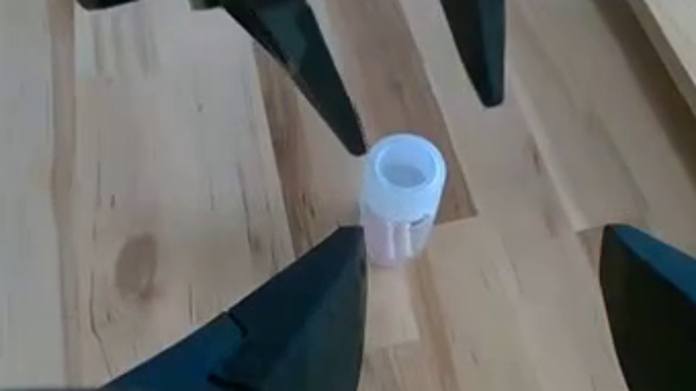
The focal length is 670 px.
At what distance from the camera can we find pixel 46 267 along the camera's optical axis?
29.6cm

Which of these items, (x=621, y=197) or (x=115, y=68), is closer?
(x=621, y=197)

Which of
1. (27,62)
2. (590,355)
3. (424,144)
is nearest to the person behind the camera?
(424,144)

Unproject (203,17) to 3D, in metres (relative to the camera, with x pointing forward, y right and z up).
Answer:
(0.369, -0.078, 0.098)

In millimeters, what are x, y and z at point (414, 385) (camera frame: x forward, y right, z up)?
(277, 28, -77)

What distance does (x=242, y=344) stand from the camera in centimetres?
6.9

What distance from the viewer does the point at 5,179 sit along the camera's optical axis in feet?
1.03

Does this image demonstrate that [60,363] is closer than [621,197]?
Yes

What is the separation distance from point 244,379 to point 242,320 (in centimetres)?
1.3

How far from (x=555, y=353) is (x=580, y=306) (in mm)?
26

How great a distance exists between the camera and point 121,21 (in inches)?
14.33

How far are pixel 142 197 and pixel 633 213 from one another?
0.24 metres

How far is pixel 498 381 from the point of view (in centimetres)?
27.9

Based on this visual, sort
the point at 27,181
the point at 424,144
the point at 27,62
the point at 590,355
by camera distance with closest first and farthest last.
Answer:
the point at 424,144 → the point at 590,355 → the point at 27,181 → the point at 27,62

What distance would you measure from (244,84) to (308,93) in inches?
5.36

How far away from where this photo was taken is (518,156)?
0.34 meters

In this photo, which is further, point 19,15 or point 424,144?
point 19,15

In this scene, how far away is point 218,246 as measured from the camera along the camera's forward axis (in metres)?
0.30

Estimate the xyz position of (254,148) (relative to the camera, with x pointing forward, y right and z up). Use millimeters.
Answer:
(329, -44, 23)

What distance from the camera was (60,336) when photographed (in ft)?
0.93

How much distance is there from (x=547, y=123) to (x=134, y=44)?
22.3 cm

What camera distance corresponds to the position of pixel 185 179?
320 mm

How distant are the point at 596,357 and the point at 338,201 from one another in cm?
13.6
